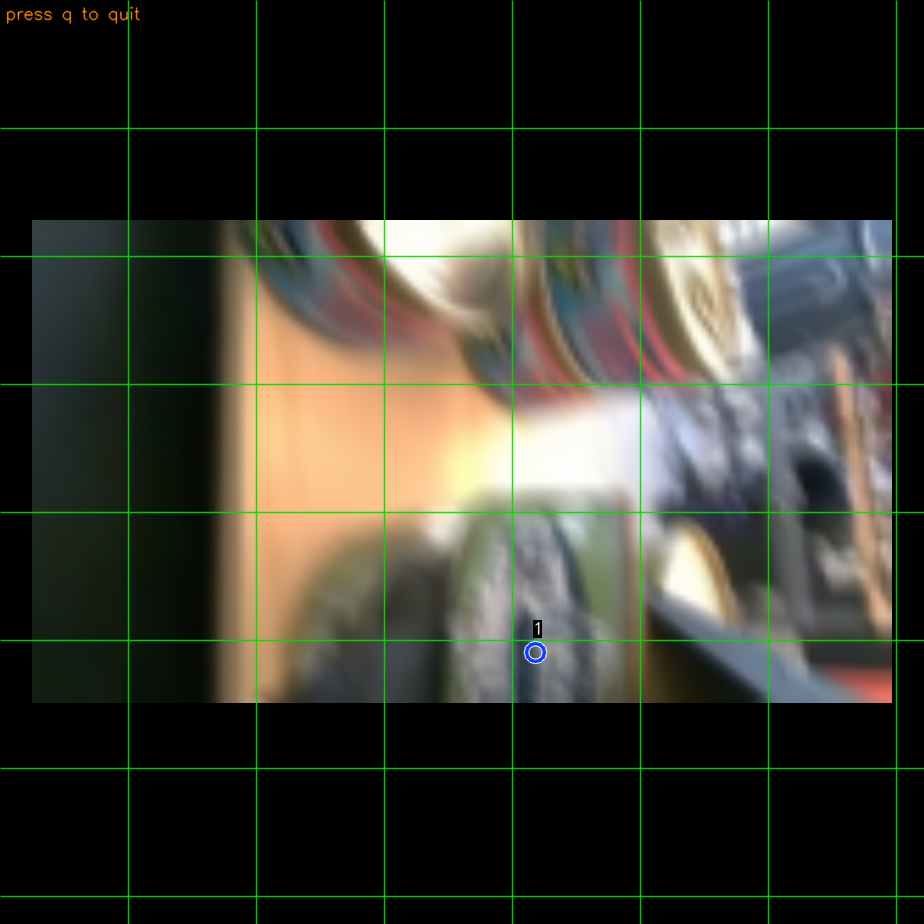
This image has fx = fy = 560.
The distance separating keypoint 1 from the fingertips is 23mm.
